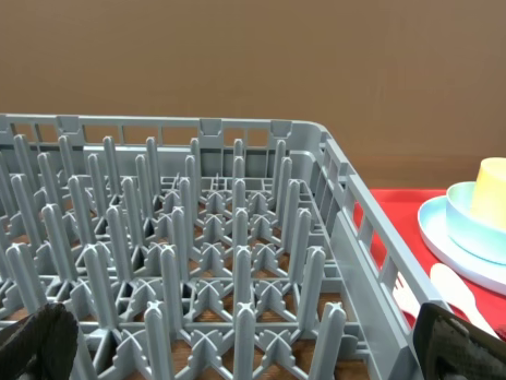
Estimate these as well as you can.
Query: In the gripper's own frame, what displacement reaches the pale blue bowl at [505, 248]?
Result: right by 26.8 cm, then down by 13.4 cm, then forward by 23.1 cm
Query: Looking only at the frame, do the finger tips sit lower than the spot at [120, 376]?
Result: no
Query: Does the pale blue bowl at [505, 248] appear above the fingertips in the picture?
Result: yes
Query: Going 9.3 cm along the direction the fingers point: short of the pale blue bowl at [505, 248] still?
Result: yes
